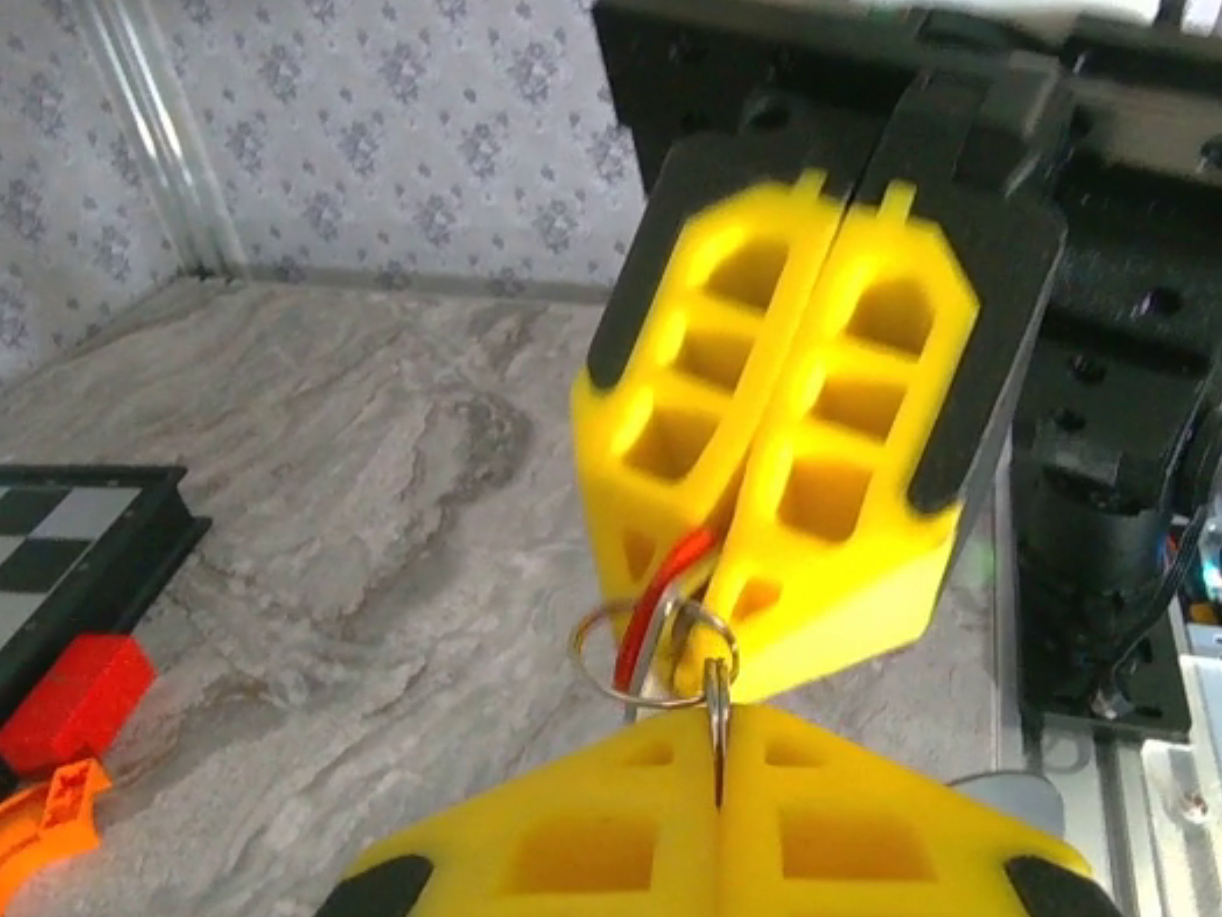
Checking the red block against the chessboard, the one with less depth is the red block.
The straight-line distance between the red block at (x=71, y=717) and the chessboard at (x=61, y=554) is 10.6 centimeters.
The red block is approximately 4.0 centimeters in width.
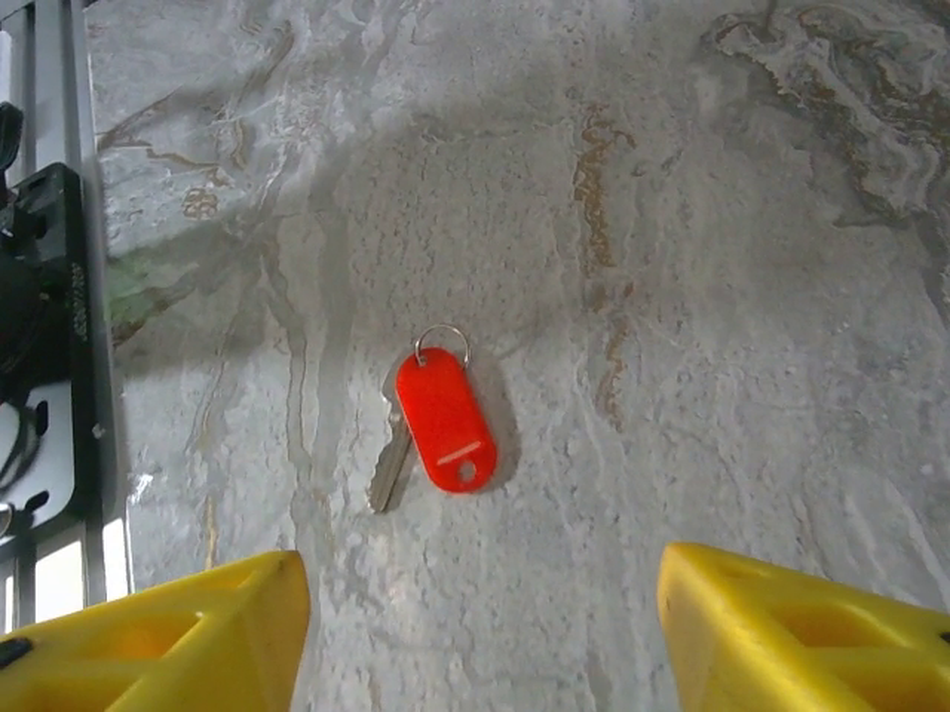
The tiny red key is approximately 2.2 centimeters in width.
